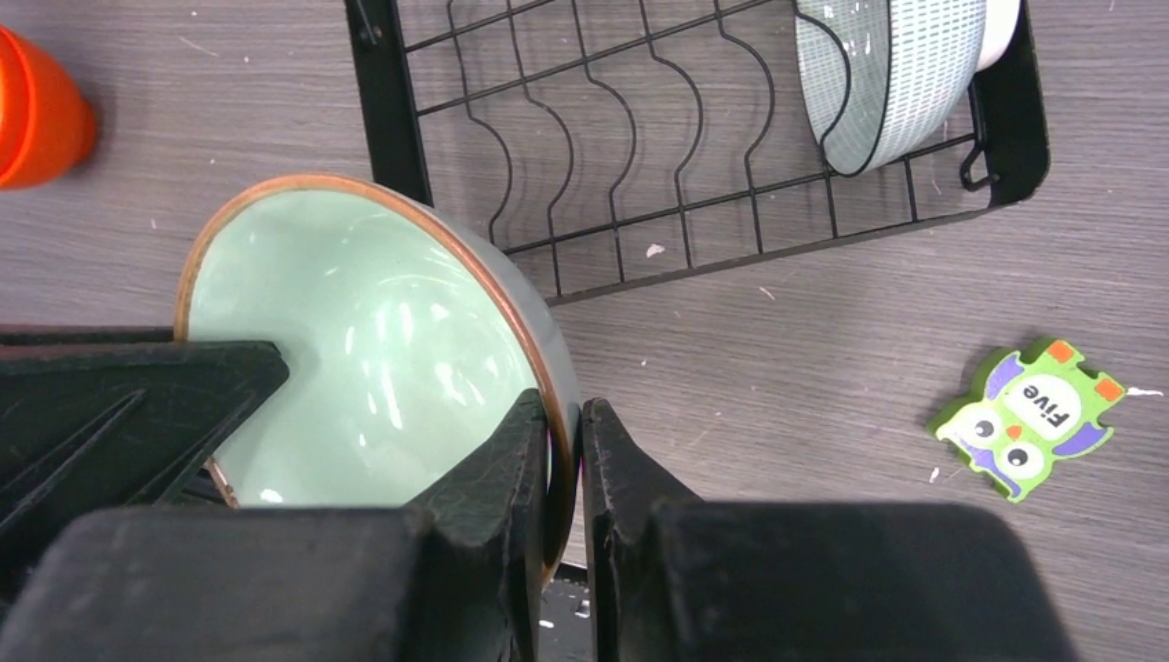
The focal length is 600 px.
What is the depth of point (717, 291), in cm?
32.6
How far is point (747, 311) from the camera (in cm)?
32.2
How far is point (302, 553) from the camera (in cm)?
3.3
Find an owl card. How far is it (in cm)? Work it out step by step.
Pixel: (1031, 418)
Edges: (981, 473), (1084, 358)
Size in the image = √((1084 - 981)² + (473 - 358)²) = 154 px
Real size ≈ 6.9 cm
Distance = focal length × real size / size in the image = 600 × 6.9 / 154 = 26.9 cm
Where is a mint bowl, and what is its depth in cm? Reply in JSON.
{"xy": [359, 345], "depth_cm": 17.5}
